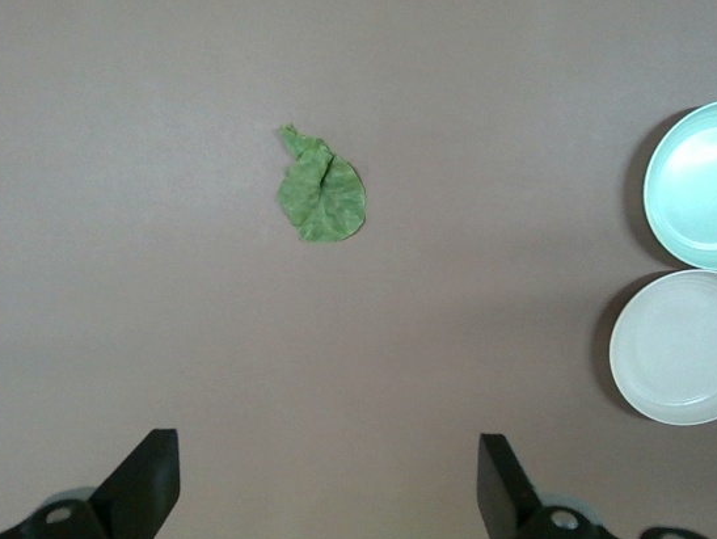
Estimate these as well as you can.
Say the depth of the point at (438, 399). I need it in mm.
about 658 mm
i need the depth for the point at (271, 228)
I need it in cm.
about 63.0 cm
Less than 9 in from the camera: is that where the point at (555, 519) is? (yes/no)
yes
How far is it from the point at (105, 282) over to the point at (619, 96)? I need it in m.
about 0.671 m
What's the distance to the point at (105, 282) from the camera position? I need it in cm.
about 64.6 cm
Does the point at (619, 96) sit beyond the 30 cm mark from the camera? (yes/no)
yes
